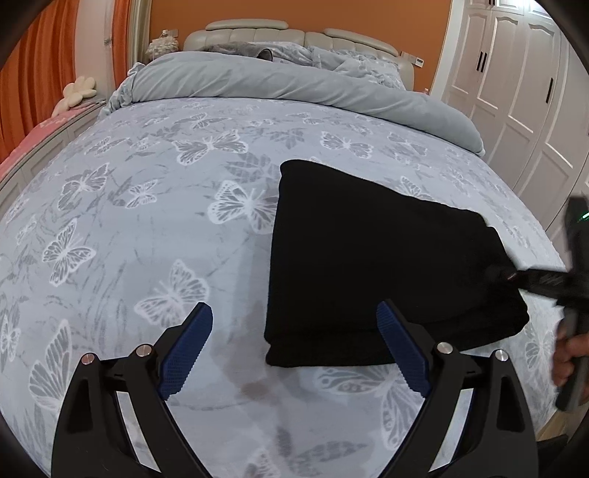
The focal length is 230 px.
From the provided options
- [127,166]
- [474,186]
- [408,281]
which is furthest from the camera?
[474,186]

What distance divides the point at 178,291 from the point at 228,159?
0.258 metres

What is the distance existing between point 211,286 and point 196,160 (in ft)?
0.843

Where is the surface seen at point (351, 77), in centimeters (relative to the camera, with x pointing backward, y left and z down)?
(-74.3, -24.1, -67.3)

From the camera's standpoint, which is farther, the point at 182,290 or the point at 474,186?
the point at 474,186

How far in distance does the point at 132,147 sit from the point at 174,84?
20.78 inches

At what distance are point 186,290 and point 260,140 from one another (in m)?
0.352

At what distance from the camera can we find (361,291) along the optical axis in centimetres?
16.2

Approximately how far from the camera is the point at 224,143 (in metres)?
0.412

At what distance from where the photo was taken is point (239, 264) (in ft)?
0.736

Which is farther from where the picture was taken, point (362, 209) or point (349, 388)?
point (362, 209)

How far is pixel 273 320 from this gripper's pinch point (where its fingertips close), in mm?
27

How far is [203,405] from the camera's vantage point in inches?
5.05

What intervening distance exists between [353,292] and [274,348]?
0.229 ft

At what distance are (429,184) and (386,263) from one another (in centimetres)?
35.5

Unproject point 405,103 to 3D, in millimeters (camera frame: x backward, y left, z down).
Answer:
(-719, -456, -553)

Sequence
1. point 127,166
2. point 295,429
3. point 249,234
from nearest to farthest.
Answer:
1. point 295,429
2. point 249,234
3. point 127,166

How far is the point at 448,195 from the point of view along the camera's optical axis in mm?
406

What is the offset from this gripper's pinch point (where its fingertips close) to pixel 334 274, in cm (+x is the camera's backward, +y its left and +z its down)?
(-3.8, -3.2, -0.8)

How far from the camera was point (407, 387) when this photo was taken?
152 millimetres

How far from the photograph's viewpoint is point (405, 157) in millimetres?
502

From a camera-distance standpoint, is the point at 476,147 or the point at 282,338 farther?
the point at 476,147

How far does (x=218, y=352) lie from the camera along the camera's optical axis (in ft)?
0.530

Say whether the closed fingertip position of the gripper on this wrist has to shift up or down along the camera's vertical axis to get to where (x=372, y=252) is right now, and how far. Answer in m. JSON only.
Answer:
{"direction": "up", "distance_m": 0.024}

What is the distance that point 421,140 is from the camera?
26.58 inches

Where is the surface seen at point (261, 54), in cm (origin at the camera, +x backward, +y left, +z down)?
(-90.8, 17.1, -98.8)

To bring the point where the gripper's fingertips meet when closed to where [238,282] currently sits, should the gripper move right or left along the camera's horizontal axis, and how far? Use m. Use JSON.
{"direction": "left", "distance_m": 0.052}
